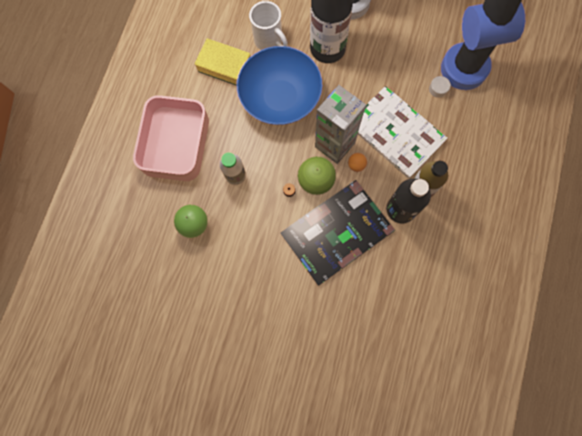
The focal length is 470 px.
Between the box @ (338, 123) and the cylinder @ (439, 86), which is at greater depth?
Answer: Farther: the cylinder
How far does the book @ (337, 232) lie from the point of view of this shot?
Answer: About 1027 mm from the camera.
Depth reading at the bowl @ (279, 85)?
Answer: Somewhere near 1115 mm.
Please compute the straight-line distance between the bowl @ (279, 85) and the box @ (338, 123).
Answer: Roughly 293 mm in a straight line.
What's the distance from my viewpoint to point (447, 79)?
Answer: 1088 mm or so.
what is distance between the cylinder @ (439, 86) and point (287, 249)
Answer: About 514 mm.
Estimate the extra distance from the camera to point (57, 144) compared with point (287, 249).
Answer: I'd say 720 mm.
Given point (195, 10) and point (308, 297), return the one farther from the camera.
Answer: The more distant is point (195, 10).
